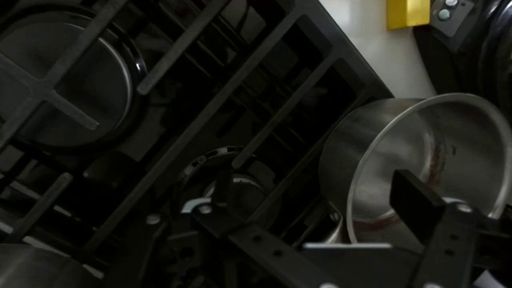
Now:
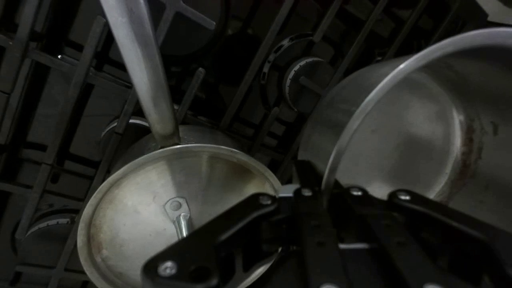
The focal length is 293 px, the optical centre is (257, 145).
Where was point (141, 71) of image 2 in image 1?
out of view
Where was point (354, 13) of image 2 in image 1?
[297, 139]
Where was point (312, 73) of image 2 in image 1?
[236, 196]
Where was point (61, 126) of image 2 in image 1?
out of view
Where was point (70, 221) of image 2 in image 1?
out of view
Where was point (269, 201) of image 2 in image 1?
on the gripper
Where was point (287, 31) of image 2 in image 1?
[216, 141]
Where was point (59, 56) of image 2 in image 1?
out of view
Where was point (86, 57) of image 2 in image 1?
out of view
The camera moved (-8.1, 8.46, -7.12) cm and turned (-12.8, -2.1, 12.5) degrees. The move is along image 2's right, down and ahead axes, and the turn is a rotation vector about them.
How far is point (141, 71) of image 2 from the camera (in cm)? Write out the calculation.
Match in image 1: out of view, so can't triangulate
Depth ≈ 20.7 cm
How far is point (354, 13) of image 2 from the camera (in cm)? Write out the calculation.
Match in image 1: (297, 139)
Lens distortion: small
Corrected for the turn = (297, 139) rotated by (12.8, 2.1, -12.5) degrees = (300, 62)
Parallax in x = 300 - 354 = -54 px
Pixels from centre = 300 - 257 = 43 px
Depth = (focal length · move right - pixels from centre · move ahead) / parallax = (293 · (-8.1) - 43 · (-7.12)) / (-54) = (-2373.3 - (-306.16)) / (-54) = -2067.14 / (-54) = 38.3 cm
